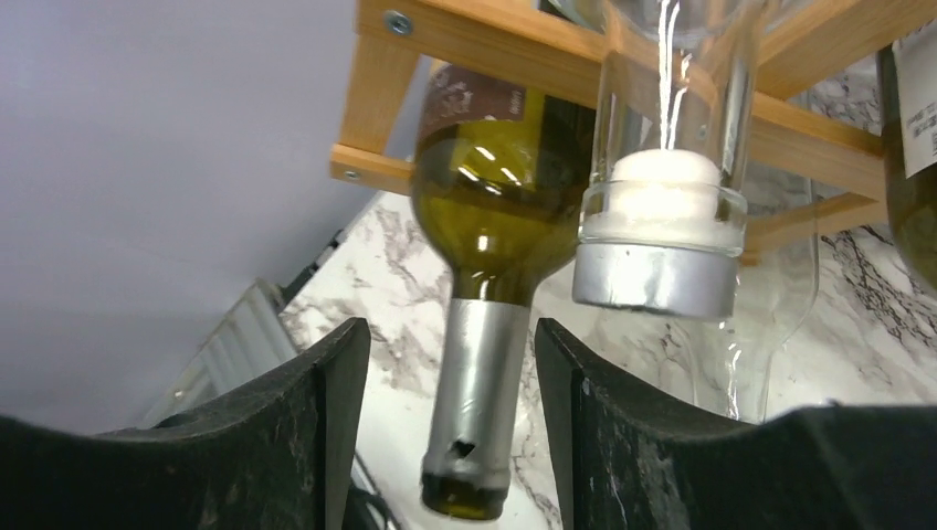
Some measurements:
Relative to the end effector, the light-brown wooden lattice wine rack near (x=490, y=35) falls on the right.
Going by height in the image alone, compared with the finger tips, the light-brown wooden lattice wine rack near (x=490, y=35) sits higher.
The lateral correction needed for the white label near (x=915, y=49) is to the right.
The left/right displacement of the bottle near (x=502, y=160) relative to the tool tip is 0.015m to the right.
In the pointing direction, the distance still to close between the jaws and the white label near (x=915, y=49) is 0.039m.
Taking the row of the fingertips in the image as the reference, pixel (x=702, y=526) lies below it.
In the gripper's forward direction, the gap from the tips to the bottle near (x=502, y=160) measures 0.043m.
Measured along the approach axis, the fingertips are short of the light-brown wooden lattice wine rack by 0.042m.
